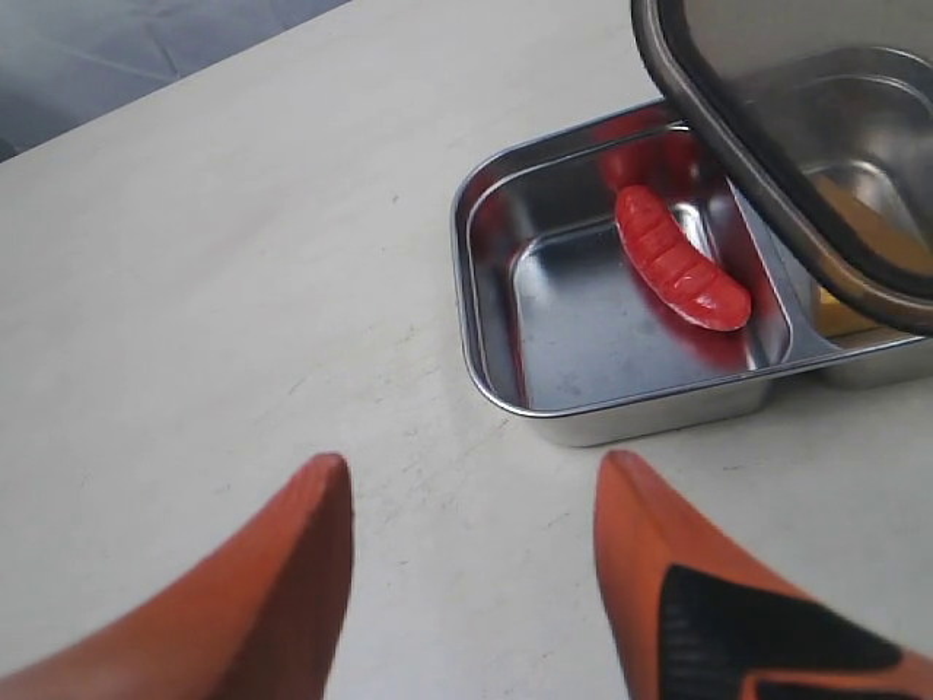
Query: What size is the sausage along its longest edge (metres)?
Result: 0.091 m
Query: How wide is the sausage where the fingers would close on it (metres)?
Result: 0.028 m
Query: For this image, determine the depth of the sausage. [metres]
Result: 0.334 m
